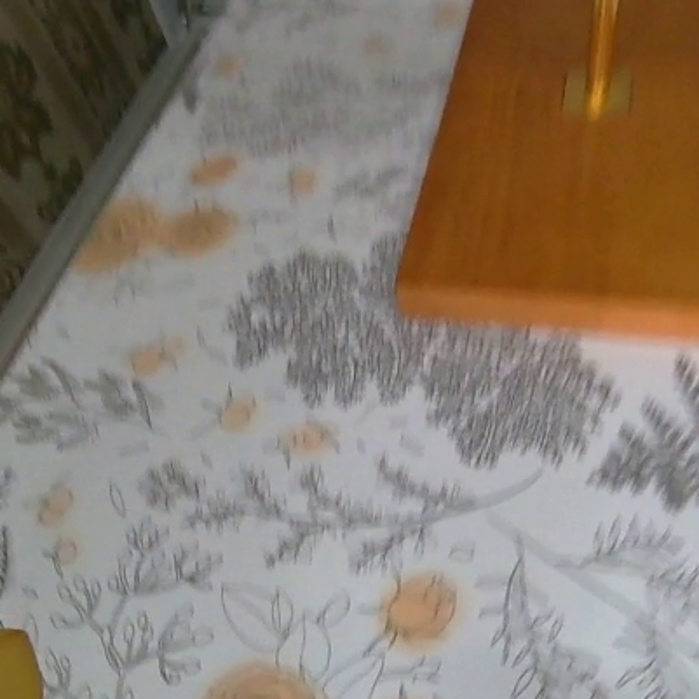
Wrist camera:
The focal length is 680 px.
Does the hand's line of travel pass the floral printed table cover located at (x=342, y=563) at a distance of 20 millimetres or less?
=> no
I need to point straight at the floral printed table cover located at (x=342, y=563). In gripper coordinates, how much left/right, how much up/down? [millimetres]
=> left by 8 millimetres / down by 59 millimetres
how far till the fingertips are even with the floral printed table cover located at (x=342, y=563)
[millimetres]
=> 94 millimetres
